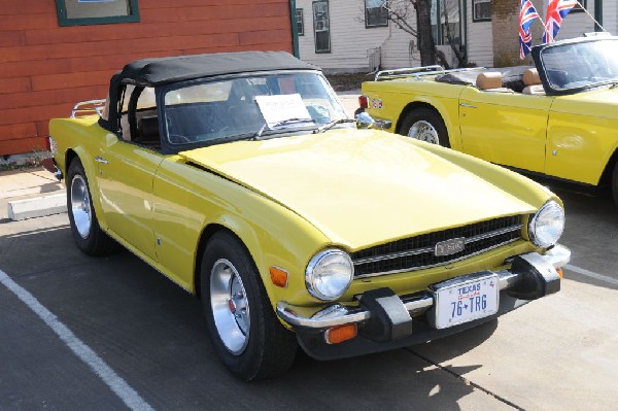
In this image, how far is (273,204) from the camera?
11.8 ft

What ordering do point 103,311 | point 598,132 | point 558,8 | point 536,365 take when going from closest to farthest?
point 536,365
point 103,311
point 598,132
point 558,8

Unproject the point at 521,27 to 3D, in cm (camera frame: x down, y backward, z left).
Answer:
(-206, -873, -246)

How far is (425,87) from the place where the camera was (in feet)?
26.3

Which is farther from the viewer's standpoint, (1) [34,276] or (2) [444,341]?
(1) [34,276]

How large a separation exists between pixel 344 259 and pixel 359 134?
177 centimetres

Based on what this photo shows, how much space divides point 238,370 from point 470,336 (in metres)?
1.36

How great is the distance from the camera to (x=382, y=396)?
3605 mm

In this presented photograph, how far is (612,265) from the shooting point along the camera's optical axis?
5.33 m

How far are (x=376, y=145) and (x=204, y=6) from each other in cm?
748

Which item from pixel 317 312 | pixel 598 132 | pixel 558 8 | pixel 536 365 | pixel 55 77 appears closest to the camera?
pixel 317 312

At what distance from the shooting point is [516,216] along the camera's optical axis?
12.8 feet

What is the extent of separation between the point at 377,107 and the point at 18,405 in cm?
588

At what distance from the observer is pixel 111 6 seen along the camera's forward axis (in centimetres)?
1080

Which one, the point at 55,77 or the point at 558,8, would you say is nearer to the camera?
the point at 558,8

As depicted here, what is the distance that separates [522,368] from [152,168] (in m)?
2.39

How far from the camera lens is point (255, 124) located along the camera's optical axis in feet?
15.6

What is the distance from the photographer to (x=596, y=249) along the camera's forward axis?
5.68 metres

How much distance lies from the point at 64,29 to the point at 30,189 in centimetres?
272

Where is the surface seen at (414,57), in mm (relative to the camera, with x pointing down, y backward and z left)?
(-4105, -20922, -2922)

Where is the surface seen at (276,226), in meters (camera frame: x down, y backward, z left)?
(0.09, -3.44, 0.15)

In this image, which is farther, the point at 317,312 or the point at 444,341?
the point at 444,341

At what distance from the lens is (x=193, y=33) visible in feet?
37.2
